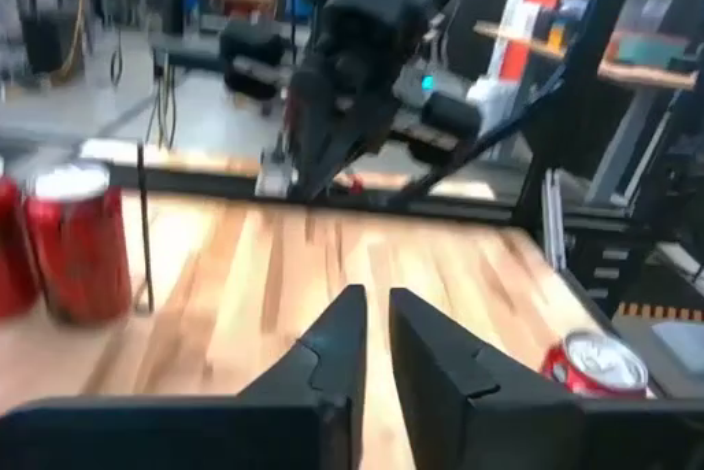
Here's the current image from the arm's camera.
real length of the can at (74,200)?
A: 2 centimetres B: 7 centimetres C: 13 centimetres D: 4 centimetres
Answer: C
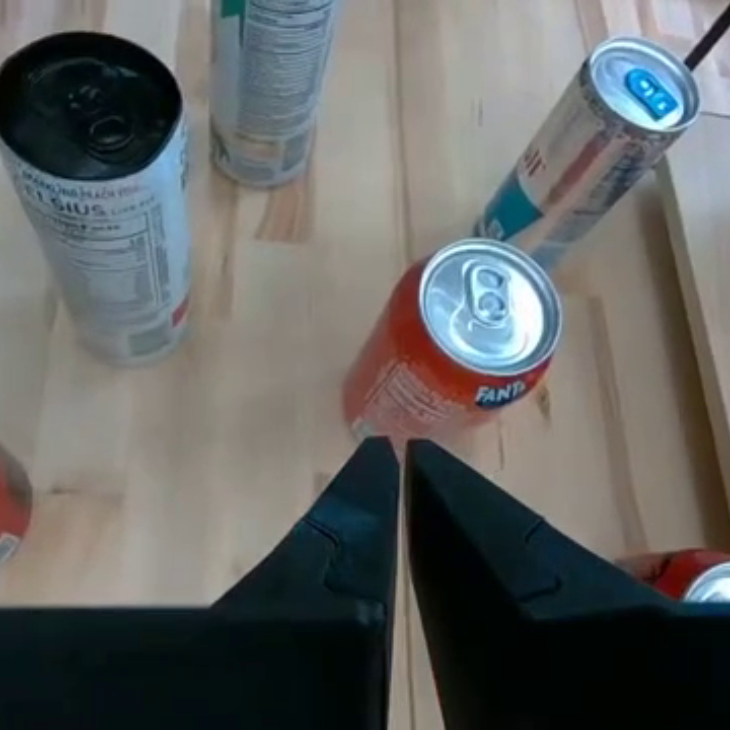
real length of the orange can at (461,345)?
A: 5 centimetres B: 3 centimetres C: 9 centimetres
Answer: C
